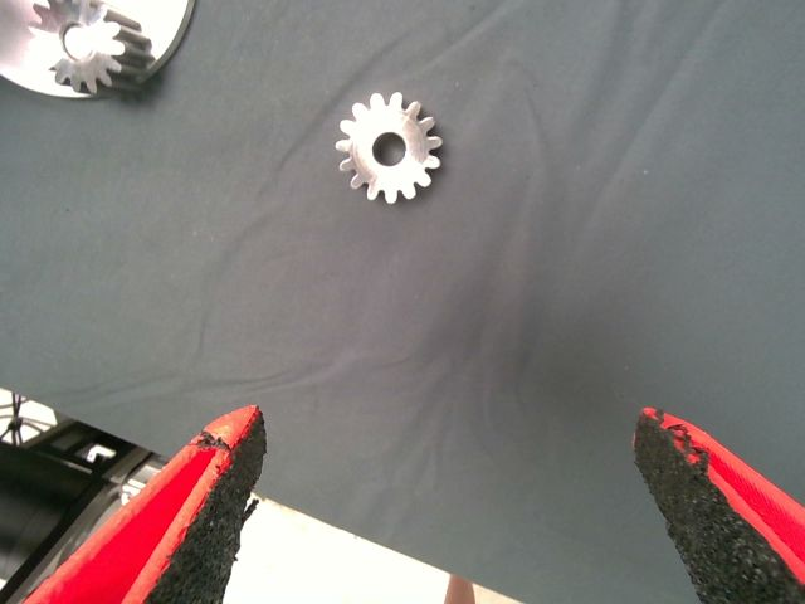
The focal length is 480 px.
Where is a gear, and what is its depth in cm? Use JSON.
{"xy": [375, 120], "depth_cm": 23.9}
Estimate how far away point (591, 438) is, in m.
0.303
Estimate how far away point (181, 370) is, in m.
0.300
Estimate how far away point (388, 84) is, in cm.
24.4
